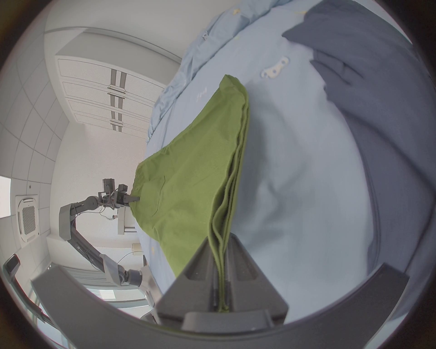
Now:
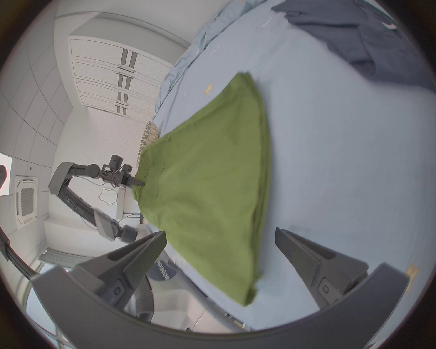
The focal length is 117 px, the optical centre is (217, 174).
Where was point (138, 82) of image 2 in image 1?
[130, 102]
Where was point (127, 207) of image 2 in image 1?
[128, 221]
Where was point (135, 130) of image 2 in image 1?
[132, 145]
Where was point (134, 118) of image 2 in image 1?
[130, 135]
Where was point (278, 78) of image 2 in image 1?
[273, 261]
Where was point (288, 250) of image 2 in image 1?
on the gripper
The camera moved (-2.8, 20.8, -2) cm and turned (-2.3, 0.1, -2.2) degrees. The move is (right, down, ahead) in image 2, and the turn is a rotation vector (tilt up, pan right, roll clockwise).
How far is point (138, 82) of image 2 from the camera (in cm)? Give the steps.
Match in image 1: (130, 102)
Lens distortion: too large to triangulate
Estimated depth ≈ 113.6 cm
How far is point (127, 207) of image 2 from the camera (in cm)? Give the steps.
Match in image 1: (128, 221)
Lens distortion: too large to triangulate
Estimated depth ≈ 268.4 cm
